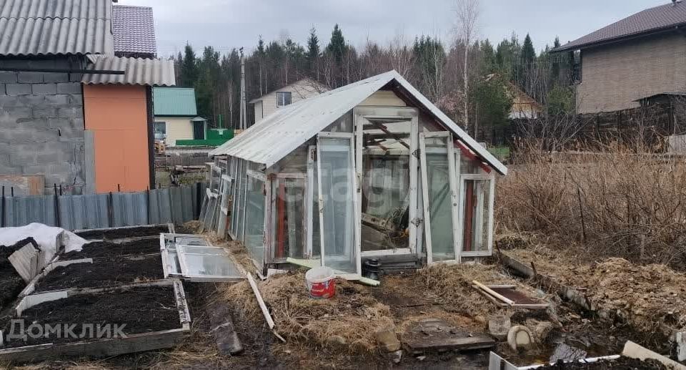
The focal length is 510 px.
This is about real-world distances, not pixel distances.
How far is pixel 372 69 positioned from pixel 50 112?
22707 millimetres

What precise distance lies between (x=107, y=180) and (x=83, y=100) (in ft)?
6.17

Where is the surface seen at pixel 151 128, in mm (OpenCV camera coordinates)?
(-4612, -1362, 12398)

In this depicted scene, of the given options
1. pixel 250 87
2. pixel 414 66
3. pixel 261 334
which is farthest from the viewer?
pixel 250 87

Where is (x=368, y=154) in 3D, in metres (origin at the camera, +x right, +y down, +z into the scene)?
(0.47, -0.58, 9.62)

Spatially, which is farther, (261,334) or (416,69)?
(416,69)

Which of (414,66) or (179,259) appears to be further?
(414,66)

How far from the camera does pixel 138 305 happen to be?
239 inches

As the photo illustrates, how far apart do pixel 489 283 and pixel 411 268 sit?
4.19ft

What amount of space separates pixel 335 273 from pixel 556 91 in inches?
1179

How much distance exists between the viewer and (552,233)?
9.73 meters

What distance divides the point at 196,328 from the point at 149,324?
546 mm

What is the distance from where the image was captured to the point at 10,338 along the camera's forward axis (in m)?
5.11

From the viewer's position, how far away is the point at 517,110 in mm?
36562

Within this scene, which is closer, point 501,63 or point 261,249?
point 261,249

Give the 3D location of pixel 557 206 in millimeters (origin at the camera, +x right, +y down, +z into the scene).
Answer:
(4064, 407, 9758)

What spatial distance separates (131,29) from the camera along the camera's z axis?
52.2 feet

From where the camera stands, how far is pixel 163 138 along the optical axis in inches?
1501

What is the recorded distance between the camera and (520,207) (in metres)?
10.7

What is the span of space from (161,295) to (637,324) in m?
5.64

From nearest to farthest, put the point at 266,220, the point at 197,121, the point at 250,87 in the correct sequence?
the point at 266,220, the point at 197,121, the point at 250,87

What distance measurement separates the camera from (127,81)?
459 inches

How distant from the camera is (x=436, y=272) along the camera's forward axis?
760 centimetres
